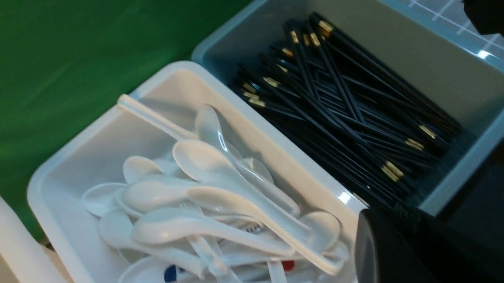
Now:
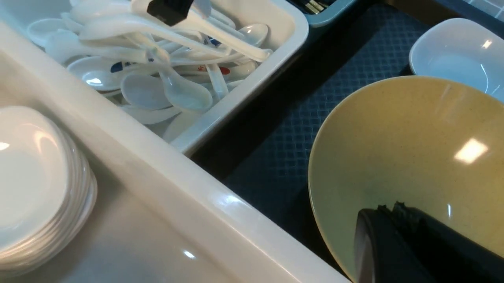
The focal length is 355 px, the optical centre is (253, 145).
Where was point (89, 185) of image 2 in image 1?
out of view
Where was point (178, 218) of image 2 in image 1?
out of view
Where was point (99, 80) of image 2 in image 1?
out of view
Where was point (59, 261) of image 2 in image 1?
out of view
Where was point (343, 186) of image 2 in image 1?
out of view
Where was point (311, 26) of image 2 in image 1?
hidden
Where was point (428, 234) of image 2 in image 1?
on the gripper
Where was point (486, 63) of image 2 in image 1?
out of view
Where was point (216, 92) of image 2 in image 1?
out of view
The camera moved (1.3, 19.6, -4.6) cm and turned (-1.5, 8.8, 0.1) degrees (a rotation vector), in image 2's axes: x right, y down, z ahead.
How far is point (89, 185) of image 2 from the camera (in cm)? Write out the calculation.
Match in image 1: out of view, so can't triangulate
Depth by eye: about 33.4 cm
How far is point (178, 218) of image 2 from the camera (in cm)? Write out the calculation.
Match in image 1: out of view, so can't triangulate
Depth by eye: about 30.8 cm
